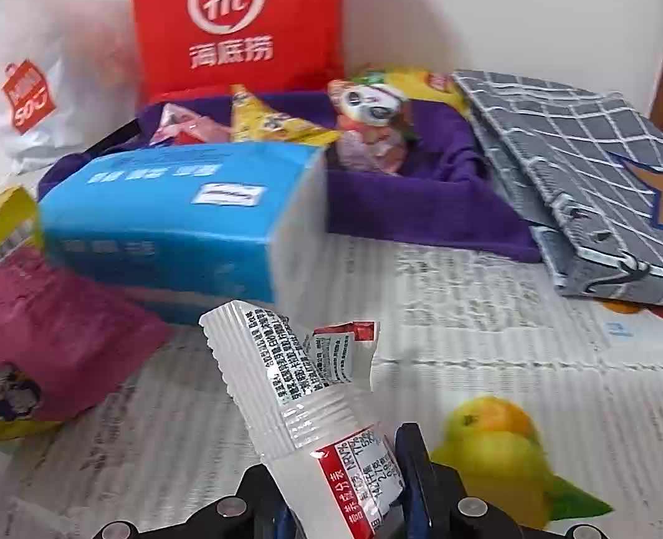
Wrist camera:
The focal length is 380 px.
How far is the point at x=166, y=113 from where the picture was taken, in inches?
13.2in
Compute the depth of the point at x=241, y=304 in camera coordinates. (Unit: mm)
90mm
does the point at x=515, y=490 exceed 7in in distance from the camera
no
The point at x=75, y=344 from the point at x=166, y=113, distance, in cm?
28.2cm
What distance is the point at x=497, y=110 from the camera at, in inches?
10.7in
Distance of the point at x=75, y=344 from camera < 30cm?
yes
